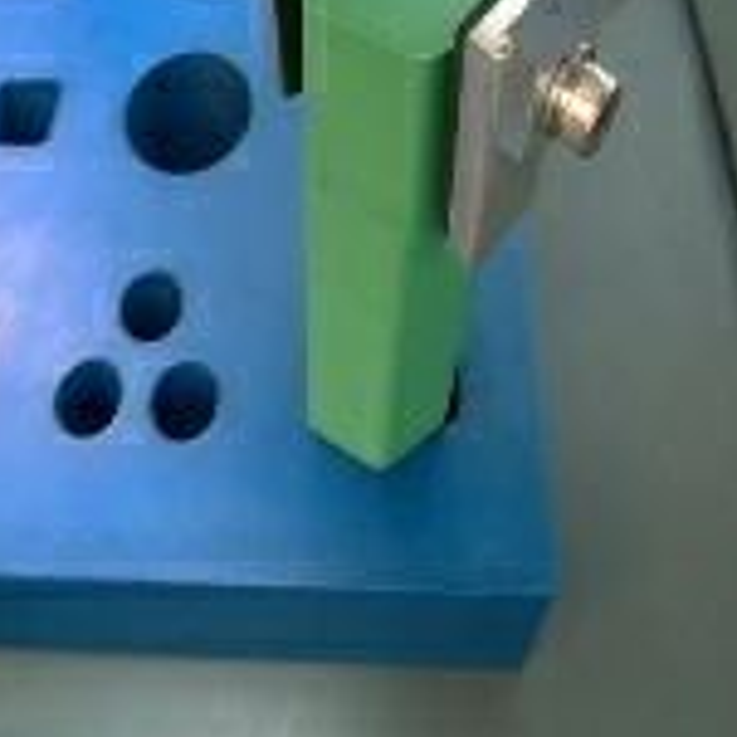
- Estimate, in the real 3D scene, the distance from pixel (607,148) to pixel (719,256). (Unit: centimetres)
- ~5.4 cm
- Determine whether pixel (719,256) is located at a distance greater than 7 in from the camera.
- Yes
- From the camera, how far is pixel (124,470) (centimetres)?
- It's about 19.9 cm away.
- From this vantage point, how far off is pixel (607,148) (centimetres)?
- Its depth is about 31.0 cm.
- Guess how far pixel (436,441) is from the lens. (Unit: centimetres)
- Roughly 20.4 cm.
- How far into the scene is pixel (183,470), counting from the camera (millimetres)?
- Looks like 199 mm.
